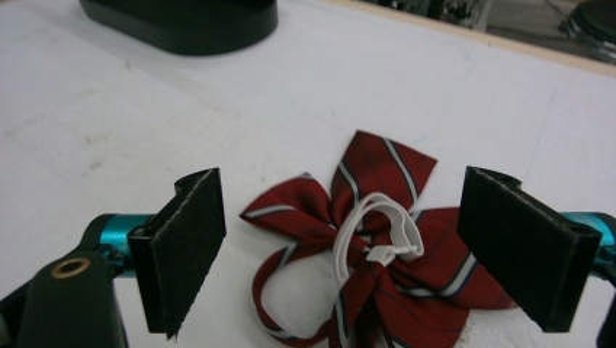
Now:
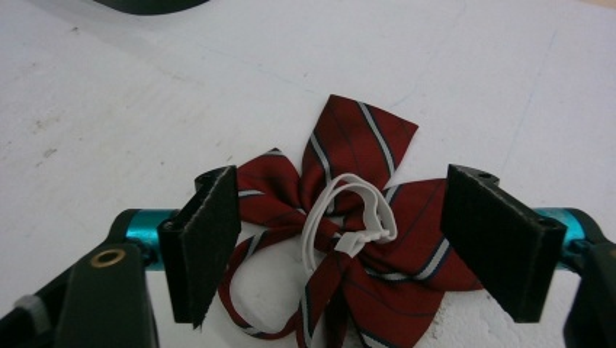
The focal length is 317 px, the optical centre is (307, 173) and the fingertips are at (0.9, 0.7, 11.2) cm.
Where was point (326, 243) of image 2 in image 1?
[356, 257]
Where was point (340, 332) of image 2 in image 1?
[371, 342]
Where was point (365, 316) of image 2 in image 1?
[396, 326]
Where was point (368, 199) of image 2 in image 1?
[395, 218]
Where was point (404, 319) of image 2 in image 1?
[432, 333]
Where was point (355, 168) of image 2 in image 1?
[381, 193]
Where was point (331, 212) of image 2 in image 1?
[361, 230]
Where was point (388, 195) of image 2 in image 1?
[413, 217]
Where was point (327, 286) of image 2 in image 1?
[359, 294]
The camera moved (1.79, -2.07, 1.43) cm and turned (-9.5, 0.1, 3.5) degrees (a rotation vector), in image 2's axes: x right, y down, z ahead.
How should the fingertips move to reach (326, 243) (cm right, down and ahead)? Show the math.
Match in image 1: (356, 257)
Lens distortion: small
Corrected for the turn = (356, 257) rotated by (9.5, -0.1, -3.5) degrees = (357, 200)
Parallax in y = 200 - 243 = -43 px
Pixels from centre = 200 - 173 = 27 px
Depth = (focal length * move down - pixels from centre * move ahead) / parallax = (317 * (-2.07) - 27 * 1.43) / (-43) = (-656.19 - 38.61) / (-43) = -694.8 / (-43) = 16.2 cm
Right of the camera = (x - centre x) * depth / focal length = (326 - 307) * 16.2 / 317 = 1.0 cm
Down from the camera = (y - centre y) * depth / focal length = (243 - 173) * 16.2 / 317 = 3.6 cm
Offset = (right, down, depth) - fingertips = (1.0, 3.6, 16.2) - (0.9, 0.7, 11.2) = (0.1, 2.9, 5.0) cm
Would the fingertips close on that exact spot? no
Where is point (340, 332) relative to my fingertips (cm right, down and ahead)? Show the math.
Match in image 1: (371, 342)
Lens distortion: small
Corrected for the turn = (371, 342) rotated by (9.5, -0.1, -3.5) degrees = (374, 276)
Parallax in y = 276 - 332 = -56 px
Pixels from centre = 276 - 173 = 103 px
Depth = (focal length * move down - pixels from centre * move ahead) / parallax = (317 * (-2.07) - 103 * 1.43) / (-56) = (-656.19 - 147.29) / (-56) = -803.48 / (-56) = 14.3 cm
Right of the camera = (x - centre x) * depth / focal length = (340 - 307) * 14.3 / 317 = 1.5 cm
Down from the camera = (y - centre y) * depth / focal length = (332 - 173) * 14.3 / 317 = 7.2 cm
Offset = (right, down, depth) - fingertips = (1.5, 7.2, 14.3) - (0.9, 0.7, 11.2) = (0.6, 6.5, 3.1) cm
Would the fingertips close on that exact spot? no
